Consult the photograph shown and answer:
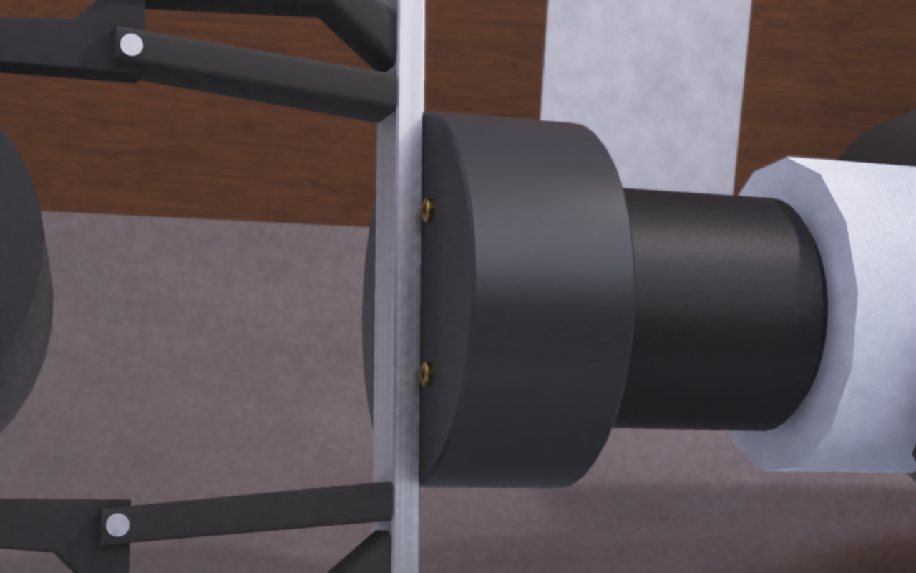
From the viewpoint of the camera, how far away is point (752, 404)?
0.393 m

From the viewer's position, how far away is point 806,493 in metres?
0.502

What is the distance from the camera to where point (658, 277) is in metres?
0.377

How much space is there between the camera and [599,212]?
36.3 cm

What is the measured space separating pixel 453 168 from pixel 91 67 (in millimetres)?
76

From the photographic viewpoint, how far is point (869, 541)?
0.471 meters

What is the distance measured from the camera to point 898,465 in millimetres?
408

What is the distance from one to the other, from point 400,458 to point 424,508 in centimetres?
10.5

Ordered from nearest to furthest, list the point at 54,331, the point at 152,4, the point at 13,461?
the point at 152,4 < the point at 13,461 < the point at 54,331

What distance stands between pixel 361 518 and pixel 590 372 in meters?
0.056

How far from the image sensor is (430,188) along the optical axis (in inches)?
14.88

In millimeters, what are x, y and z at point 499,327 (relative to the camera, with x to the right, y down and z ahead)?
(8, 8, 351)

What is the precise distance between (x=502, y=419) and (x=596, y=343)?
24 millimetres

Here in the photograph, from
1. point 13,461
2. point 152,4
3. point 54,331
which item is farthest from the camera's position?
point 54,331

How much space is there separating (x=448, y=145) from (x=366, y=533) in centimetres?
13.0

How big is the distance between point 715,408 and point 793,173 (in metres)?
0.058

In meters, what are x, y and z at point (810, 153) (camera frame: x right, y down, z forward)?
(0.767, -0.289, 3.957)

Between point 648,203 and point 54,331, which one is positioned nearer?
point 648,203

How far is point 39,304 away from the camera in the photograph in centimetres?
33.3

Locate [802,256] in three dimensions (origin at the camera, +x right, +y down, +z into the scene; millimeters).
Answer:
(74, -7, 391)

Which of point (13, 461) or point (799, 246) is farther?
point (13, 461)

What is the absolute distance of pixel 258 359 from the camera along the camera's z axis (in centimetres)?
58.9
